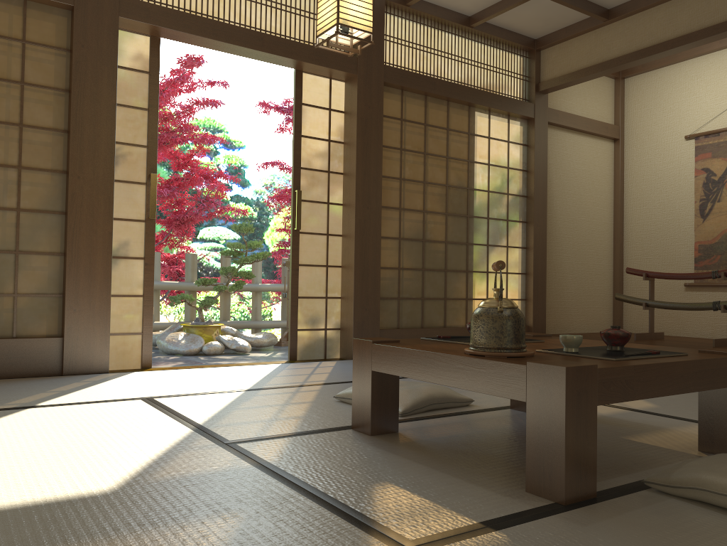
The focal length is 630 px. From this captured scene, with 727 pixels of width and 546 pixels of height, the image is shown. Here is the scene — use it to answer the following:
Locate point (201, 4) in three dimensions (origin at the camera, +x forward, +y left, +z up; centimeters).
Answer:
(433, 111, 184)

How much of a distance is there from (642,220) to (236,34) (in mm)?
4593

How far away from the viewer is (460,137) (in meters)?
5.66

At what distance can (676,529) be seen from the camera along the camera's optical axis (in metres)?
1.45

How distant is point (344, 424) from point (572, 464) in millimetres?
1086

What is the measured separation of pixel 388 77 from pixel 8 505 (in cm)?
431

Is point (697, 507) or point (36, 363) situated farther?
point (36, 363)

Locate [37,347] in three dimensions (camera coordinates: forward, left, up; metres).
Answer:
(3.70, 1.92, -0.44)

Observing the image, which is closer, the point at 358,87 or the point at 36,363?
the point at 36,363

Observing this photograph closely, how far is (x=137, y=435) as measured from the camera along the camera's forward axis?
89.1 inches

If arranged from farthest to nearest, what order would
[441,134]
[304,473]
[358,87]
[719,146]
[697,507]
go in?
[719,146] > [441,134] > [358,87] > [304,473] > [697,507]

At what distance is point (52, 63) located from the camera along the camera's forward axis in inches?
150

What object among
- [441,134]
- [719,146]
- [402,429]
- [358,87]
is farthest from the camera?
[719,146]

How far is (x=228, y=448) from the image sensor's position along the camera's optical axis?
2.11 meters

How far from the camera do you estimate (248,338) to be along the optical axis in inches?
254

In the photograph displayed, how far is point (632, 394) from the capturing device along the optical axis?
176 cm

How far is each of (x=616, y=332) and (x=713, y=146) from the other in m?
4.91

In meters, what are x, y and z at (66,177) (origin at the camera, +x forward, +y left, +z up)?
(3.85, 1.82, 0.58)

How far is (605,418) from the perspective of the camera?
273 centimetres

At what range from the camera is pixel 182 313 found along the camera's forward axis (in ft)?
34.7

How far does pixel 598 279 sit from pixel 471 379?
5.29m

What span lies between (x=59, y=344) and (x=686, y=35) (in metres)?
5.01

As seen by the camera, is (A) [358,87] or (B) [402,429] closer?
(B) [402,429]
